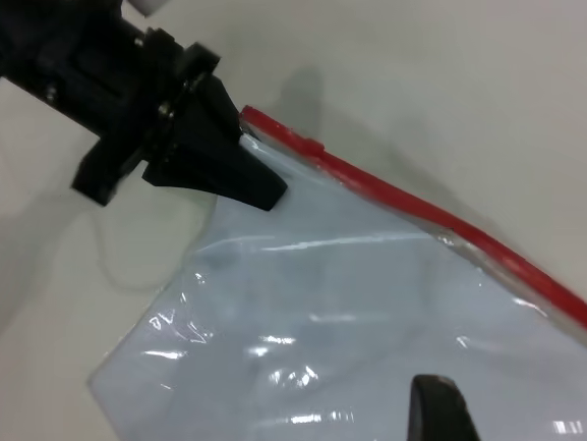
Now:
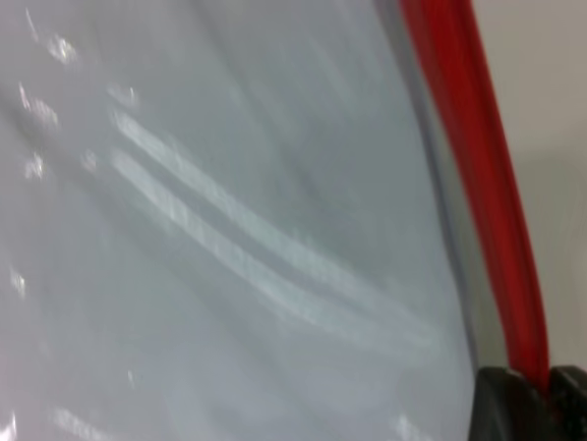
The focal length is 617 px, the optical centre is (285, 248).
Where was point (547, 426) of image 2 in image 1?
on the gripper
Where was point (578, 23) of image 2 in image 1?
[483, 148]
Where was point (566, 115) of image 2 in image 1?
[490, 202]
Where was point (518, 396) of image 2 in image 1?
on the gripper
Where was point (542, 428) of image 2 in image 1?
on the gripper
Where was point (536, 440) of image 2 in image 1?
on the gripper
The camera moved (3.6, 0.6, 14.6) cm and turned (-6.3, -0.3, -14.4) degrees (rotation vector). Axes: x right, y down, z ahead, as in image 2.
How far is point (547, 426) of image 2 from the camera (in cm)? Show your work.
In image 1: it moves with the camera, so can't triangulate
Depth by eye ≈ 9.9 cm
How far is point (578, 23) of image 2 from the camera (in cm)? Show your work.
In image 1: (483, 148)
Lens distortion: small
Corrected for the turn = (483, 148) rotated by (6.3, 0.3, 14.4) degrees = (518, 132)
Shift in y = 132 - 23 = 109 px
Pixels from centre = 132 - 248 = -116 px
Depth = (focal length * move down - pixels from centre * move ahead) / shift = (617 * 0.6 - (-116) * 14.6) / 109 = (370.2 - (-1693.6)) / 109 = 2063.8 / 109 = 18.9 cm
